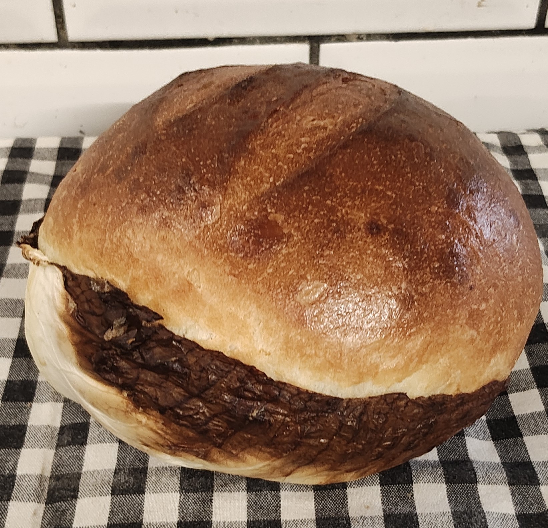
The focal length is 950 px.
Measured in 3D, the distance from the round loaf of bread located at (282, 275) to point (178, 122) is 10.1 cm.
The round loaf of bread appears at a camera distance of 42.6 cm.
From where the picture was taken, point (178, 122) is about 46.9 cm away.
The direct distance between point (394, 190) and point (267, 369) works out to 10.2 cm.
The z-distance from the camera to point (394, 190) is 44.2 cm.
